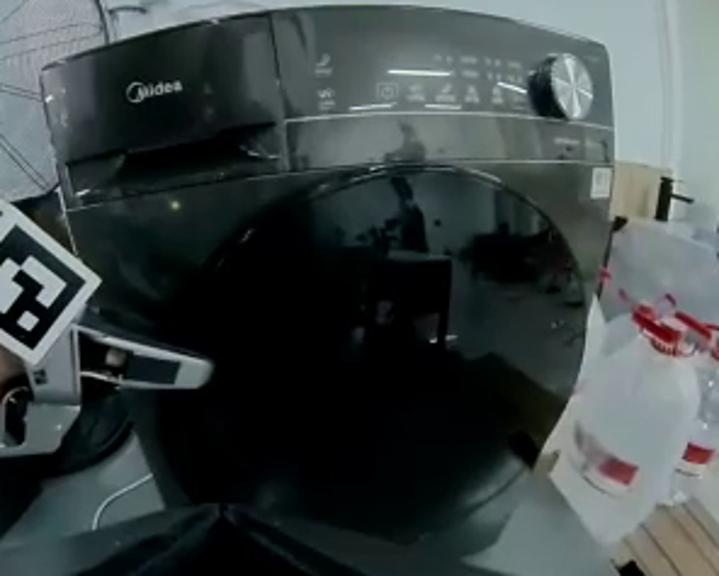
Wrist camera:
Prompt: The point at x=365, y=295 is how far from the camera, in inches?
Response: 14.0 in

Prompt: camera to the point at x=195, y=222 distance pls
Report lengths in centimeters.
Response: 29.5 cm

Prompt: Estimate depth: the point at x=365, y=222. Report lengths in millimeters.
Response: 335 mm

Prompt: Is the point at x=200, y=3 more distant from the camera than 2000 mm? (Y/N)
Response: N

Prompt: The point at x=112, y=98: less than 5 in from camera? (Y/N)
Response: N

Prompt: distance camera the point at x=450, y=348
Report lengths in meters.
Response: 0.407 m

